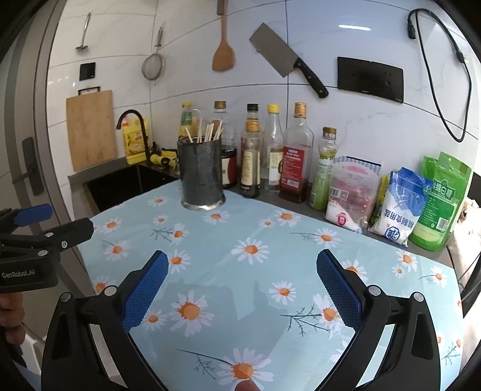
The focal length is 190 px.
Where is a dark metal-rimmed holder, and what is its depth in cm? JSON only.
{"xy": [199, 159], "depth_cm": 38.9}
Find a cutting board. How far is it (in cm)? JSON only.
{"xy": [90, 130], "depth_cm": 61.5}
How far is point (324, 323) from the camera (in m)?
0.183
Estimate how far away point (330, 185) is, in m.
0.382
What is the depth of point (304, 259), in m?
0.294
